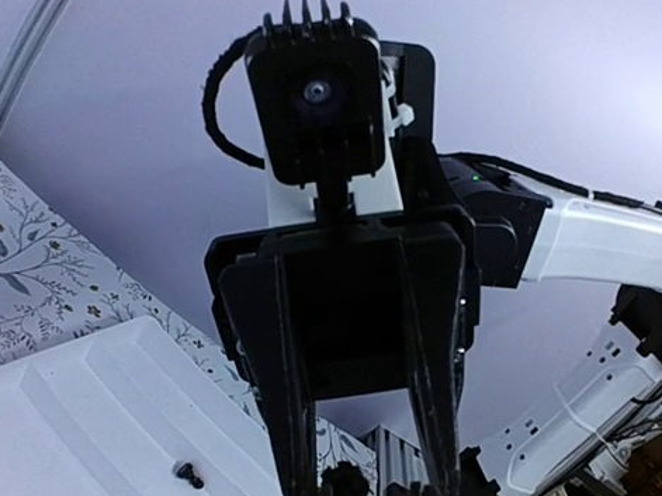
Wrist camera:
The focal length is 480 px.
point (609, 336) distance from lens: 38 cm
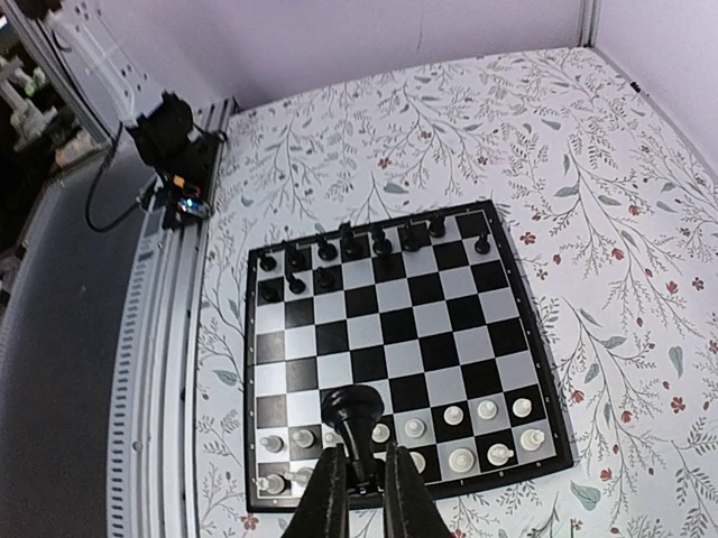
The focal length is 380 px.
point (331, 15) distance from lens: 56 cm
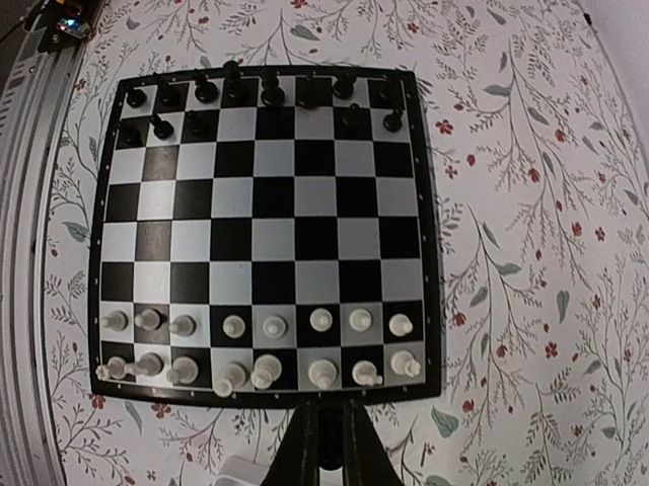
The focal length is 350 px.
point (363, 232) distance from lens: 26 cm
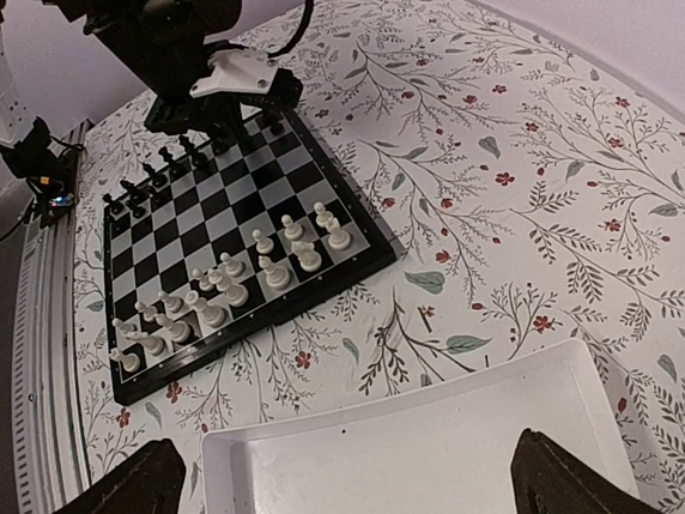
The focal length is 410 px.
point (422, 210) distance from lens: 35 cm
